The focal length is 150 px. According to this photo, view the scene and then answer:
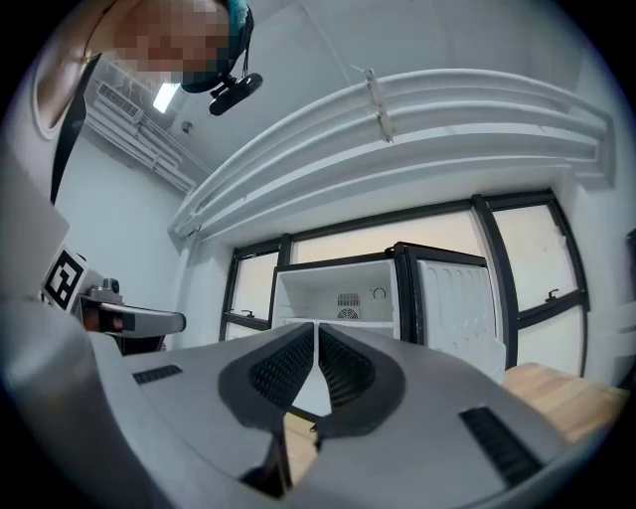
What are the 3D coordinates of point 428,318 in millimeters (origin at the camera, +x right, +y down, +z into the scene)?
(220, 133, 247)

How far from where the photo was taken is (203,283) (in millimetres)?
1616

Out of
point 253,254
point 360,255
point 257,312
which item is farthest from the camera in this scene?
point 253,254

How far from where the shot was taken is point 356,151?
874 millimetres

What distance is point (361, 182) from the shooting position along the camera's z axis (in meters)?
0.968

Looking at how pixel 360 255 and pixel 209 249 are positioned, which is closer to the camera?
pixel 360 255

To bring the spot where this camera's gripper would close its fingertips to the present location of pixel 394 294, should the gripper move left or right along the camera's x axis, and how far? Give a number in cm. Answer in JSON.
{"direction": "right", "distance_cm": 18.7}

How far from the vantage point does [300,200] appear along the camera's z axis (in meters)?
1.200

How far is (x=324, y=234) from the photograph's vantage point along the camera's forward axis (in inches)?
53.22

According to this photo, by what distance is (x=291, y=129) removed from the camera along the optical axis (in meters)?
0.714

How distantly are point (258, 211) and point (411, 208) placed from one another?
1411 mm

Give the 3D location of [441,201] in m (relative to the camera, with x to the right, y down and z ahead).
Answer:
(0.904, -0.374, 0.894)

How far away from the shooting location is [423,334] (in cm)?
23.5

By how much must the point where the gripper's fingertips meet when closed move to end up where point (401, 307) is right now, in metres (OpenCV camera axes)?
(0.179, 0.062, 0.171)

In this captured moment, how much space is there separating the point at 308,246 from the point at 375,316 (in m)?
1.017

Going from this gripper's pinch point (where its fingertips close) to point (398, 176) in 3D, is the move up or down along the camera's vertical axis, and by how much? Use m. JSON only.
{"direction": "up", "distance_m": 0.543}

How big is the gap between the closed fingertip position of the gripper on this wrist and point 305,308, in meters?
0.531

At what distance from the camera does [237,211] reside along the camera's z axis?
151.6 centimetres

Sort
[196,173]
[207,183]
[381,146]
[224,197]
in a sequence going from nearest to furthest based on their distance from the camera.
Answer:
1. [381,146]
2. [207,183]
3. [224,197]
4. [196,173]

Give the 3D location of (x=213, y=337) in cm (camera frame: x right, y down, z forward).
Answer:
(-126.4, 102.3, 143.6)

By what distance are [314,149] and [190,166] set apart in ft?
8.746

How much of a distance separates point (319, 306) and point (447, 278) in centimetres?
47.9

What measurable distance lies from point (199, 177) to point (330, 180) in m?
2.619

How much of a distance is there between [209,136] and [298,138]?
208.8 cm

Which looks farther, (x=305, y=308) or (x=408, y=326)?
(x=305, y=308)

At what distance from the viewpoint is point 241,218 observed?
1.602 m

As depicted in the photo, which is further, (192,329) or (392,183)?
(192,329)
